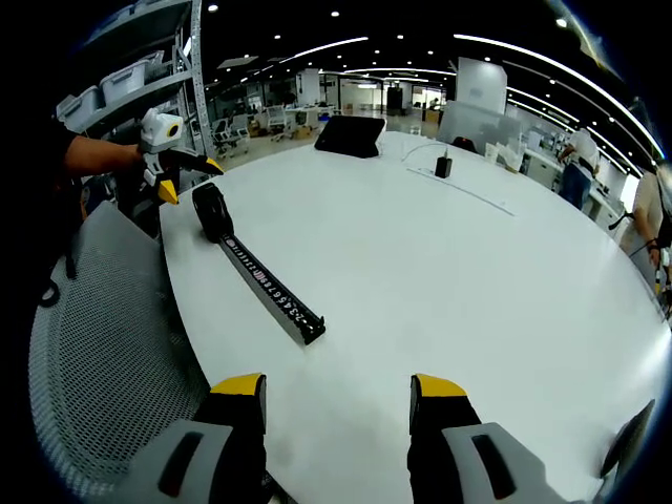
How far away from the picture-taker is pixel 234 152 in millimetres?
2661

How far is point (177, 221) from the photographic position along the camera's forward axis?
0.374 m

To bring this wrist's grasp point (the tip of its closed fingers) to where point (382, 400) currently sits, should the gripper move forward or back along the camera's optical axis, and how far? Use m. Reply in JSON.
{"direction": "forward", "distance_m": 0.025}

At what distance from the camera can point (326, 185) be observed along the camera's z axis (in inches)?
17.36

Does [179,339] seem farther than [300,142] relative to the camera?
No

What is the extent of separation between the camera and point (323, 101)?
4098mm

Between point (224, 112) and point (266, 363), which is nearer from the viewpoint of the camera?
point (266, 363)

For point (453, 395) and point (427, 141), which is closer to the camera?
point (453, 395)

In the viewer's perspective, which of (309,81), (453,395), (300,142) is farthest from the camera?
(309,81)

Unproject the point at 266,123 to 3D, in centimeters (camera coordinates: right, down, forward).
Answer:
(-120.0, -238.2, 302.3)

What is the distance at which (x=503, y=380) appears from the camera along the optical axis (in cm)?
14.6

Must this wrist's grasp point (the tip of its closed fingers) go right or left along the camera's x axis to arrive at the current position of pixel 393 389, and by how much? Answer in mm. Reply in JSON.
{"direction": "right", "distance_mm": 41}

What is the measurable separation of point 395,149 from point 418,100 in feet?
17.548

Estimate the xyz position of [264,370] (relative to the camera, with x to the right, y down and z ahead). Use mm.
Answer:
(-64, 90, 170)

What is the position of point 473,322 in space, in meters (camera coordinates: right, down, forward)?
(0.142, 0.060, 0.198)

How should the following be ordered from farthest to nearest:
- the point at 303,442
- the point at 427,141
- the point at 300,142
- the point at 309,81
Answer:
the point at 309,81 > the point at 300,142 > the point at 427,141 > the point at 303,442

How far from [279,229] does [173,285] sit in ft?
0.583

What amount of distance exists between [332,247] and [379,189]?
0.208 meters

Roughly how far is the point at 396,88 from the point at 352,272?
6045 mm

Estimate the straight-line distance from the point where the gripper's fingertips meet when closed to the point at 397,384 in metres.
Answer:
0.066

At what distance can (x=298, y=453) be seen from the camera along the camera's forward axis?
4.68 inches

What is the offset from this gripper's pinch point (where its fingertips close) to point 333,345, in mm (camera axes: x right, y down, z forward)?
(-8, 9, 63)

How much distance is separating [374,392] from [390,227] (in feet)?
0.774

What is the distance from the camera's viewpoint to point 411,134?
98.2 centimetres

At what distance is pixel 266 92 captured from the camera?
3602 mm

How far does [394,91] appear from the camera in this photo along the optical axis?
4.178 meters

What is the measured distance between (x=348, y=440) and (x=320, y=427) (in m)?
0.023
